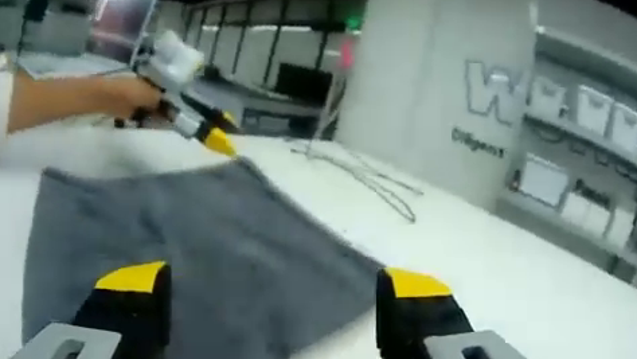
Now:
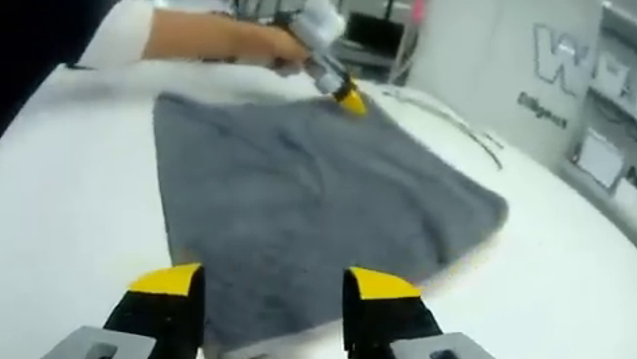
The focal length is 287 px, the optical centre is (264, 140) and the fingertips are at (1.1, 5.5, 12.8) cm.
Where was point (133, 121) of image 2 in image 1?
[18, 200]
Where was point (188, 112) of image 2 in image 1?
[65, 190]
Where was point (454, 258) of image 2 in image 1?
[302, 347]
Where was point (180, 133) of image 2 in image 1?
[50, 214]
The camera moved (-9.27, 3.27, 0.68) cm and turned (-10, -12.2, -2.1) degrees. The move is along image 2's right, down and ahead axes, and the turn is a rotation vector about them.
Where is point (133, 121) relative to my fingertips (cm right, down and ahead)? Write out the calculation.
Same point in image 1: (18, 200)
Lens distortion: too large to triangulate
Depth by eye ≈ 31.6 cm
Right of the camera ≈ -15.6 cm
Down from the camera ≈ -2.2 cm
From the fingertips = (right, down, depth) - fingertips = (-15.6, -2.2, 31.6) - (1.1, 5.5, 12.8) = (-16.7, -7.7, 18.8) cm
Would closing now pinch that exact spot? no
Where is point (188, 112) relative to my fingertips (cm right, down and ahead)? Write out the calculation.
Same point in image 1: (65, 190)
Lens distortion: too large to triangulate
Depth by eye ≈ 34.4 cm
Right of the camera ≈ -9.3 cm
Down from the camera ≈ -3.5 cm
From the fingertips = (right, down, depth) - fingertips = (-9.3, -3.5, 34.4) - (1.1, 5.5, 12.8) = (-10.4, -9.0, 21.6) cm
Would closing now pinch that exact spot? no
